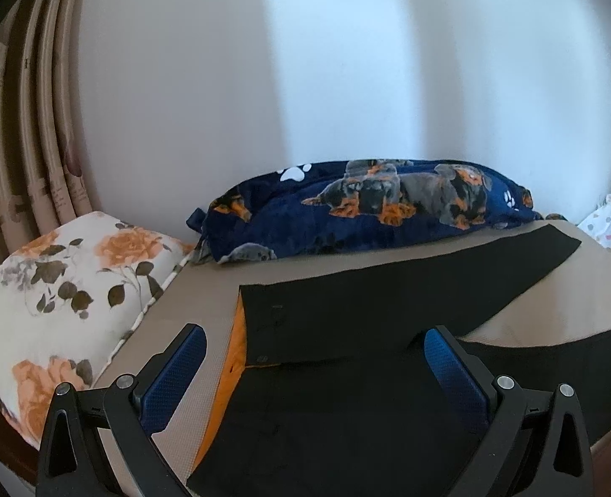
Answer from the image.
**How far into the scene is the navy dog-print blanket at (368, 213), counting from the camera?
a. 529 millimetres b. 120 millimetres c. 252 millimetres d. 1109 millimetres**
a

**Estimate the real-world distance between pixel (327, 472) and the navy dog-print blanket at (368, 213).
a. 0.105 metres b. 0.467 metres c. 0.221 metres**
b

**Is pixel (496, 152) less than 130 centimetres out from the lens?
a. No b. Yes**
b

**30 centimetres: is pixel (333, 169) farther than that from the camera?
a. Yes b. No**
a

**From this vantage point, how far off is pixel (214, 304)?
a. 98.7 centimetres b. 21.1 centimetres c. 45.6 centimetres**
c

